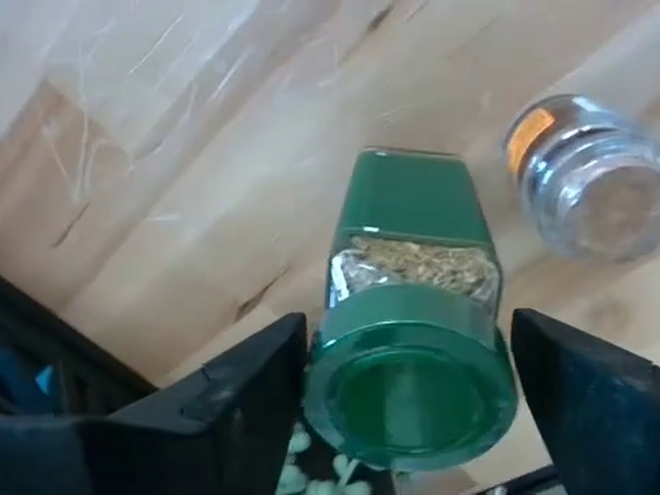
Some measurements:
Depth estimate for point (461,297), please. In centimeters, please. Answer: 8.8 cm.
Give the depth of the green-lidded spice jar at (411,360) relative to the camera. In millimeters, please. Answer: 82 mm.
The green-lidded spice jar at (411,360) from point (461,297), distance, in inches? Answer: 0.7 in.
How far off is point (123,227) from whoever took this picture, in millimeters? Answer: 214 mm.
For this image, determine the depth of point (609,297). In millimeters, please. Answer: 190 mm.
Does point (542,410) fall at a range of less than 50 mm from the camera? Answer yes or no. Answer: No.
